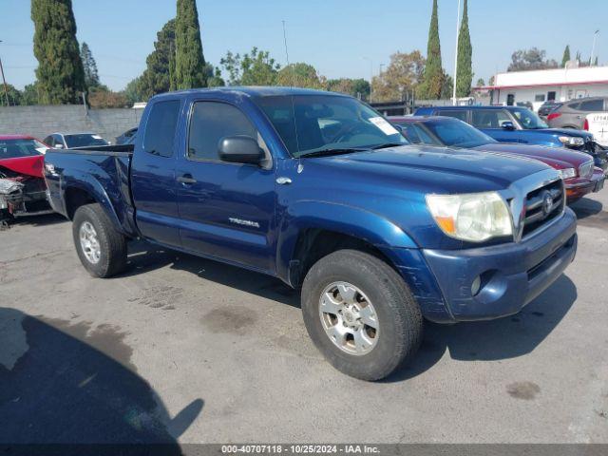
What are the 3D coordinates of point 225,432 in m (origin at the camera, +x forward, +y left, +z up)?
(2.79, 0.45, -1.19)

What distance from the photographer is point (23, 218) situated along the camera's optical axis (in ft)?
30.1

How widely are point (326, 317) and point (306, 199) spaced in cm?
84

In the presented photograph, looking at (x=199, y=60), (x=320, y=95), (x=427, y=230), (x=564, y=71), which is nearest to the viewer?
(x=427, y=230)

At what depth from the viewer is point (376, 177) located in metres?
3.04

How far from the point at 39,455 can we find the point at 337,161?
252 cm

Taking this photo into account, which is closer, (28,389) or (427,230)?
(427,230)

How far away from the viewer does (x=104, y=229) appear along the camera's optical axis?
5215 millimetres

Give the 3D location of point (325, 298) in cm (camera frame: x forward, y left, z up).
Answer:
(332, -15, -49)

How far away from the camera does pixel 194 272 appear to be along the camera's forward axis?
5625mm

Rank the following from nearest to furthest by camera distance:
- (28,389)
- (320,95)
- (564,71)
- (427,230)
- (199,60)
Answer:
(427,230)
(28,389)
(320,95)
(199,60)
(564,71)

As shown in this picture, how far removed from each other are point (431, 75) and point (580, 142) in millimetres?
37027

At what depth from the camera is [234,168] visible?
3.79 m

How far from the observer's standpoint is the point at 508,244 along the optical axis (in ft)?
9.46

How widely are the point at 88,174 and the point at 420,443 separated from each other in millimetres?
4295

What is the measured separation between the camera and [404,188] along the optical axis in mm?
2904

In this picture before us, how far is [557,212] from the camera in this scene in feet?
11.9

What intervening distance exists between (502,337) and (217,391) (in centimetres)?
221

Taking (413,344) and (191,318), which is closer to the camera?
(413,344)

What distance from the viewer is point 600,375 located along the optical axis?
319 cm

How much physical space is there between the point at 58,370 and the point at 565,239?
3.84 meters

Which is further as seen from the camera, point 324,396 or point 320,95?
point 320,95

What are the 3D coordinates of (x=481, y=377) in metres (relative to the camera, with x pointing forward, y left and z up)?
(3.24, -1.20, -1.01)
